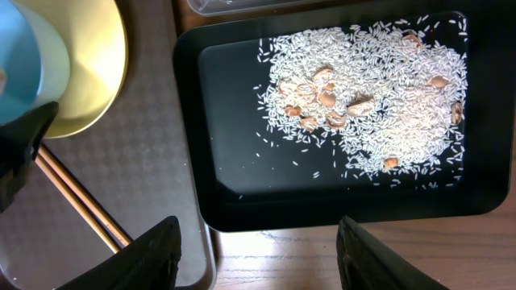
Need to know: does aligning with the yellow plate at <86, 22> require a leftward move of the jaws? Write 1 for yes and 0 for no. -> 1
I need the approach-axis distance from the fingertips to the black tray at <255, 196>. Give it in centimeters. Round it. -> Something like 16 cm.
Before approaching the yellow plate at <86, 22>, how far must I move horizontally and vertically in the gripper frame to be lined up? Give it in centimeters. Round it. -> You'd move 17 cm left and 7 cm up.
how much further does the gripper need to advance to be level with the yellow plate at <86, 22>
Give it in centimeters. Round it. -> 21 cm forward.
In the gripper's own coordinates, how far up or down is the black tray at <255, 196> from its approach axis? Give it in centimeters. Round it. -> Go 10 cm down.
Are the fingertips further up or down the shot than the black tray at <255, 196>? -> The fingertips are further down in the shot.
